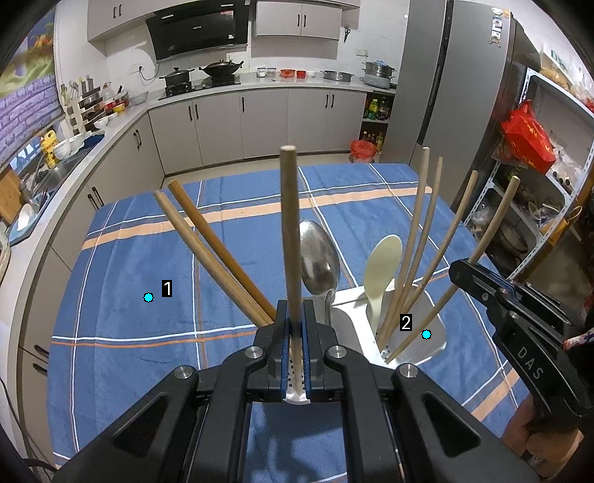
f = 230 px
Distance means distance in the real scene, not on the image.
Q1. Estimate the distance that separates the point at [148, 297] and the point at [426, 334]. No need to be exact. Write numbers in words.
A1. Thirty-four centimetres

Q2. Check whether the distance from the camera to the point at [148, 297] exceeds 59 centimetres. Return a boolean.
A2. False

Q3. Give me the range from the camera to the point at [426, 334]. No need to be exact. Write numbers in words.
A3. Eighteen centimetres

